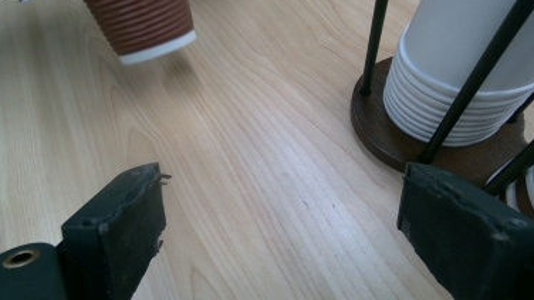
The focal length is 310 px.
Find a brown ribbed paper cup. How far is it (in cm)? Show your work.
Pixel: (142, 19)
Opposite edges: (101, 28), (192, 28)
Span in pixels = 192 - 101 = 91 px
Physical span ≈ 6.2 cm
Depth = focal length * physical span / span in pixels = 310 * 6.2 / 91 = 21.1 cm
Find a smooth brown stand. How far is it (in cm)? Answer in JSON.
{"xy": [473, 161], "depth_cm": 18.6}
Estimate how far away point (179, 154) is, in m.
0.23
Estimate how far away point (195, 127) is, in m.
0.24
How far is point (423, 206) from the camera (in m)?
0.08
